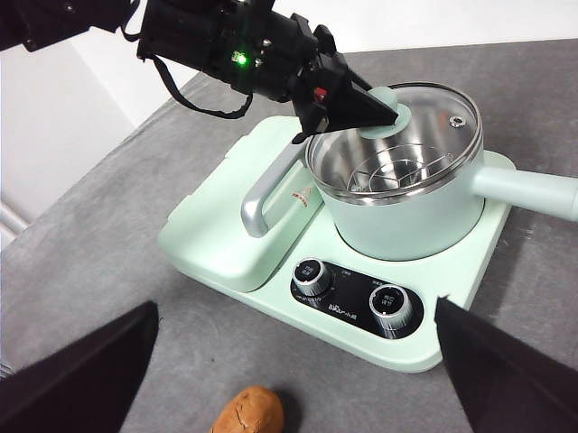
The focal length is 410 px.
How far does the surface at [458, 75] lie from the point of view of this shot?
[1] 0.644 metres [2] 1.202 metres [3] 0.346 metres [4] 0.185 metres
[1]
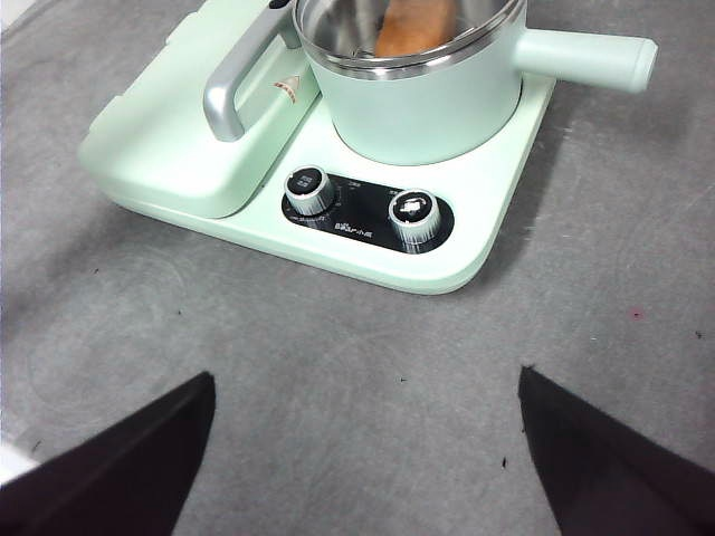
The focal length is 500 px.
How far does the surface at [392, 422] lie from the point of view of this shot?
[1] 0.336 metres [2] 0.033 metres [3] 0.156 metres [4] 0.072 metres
[1]
